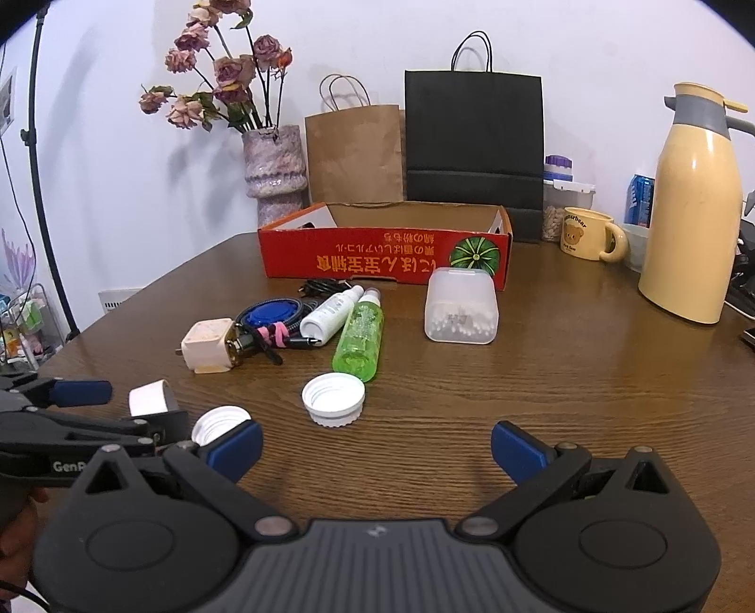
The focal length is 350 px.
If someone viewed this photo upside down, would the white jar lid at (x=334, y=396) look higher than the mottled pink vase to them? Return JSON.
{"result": "yes"}
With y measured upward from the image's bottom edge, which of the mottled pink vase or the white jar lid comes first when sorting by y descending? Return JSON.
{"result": "the mottled pink vase"}
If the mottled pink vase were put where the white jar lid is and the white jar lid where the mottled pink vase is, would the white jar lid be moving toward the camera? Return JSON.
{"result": "no"}
